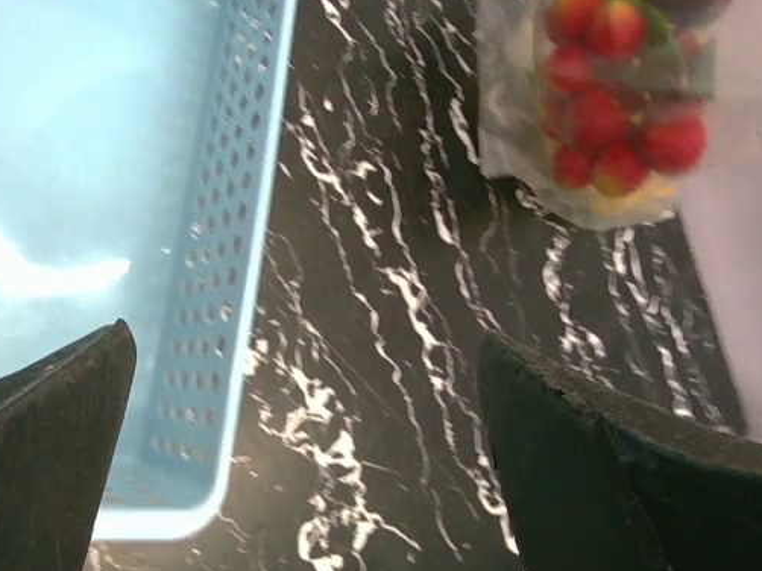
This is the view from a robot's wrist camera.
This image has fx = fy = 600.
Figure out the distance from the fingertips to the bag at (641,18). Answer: 30.2 centimeters
